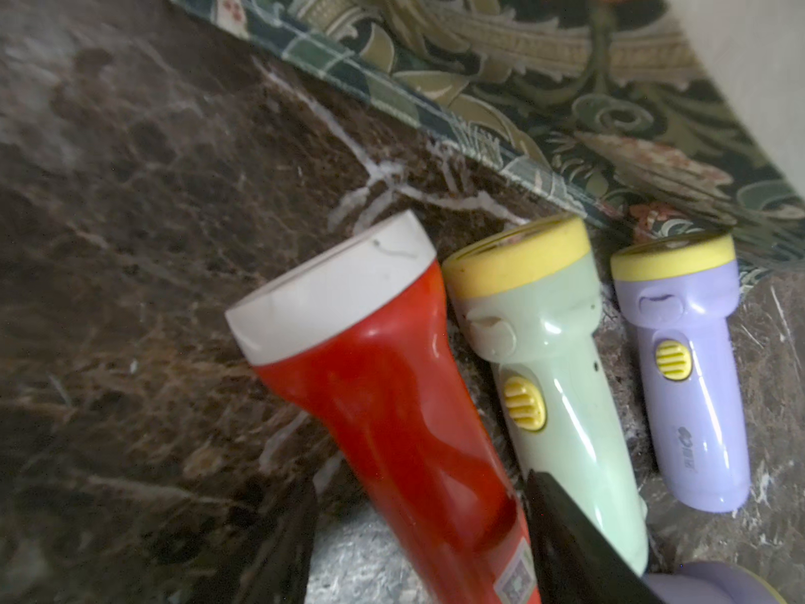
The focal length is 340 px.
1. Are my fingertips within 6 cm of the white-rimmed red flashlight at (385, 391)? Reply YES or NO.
YES
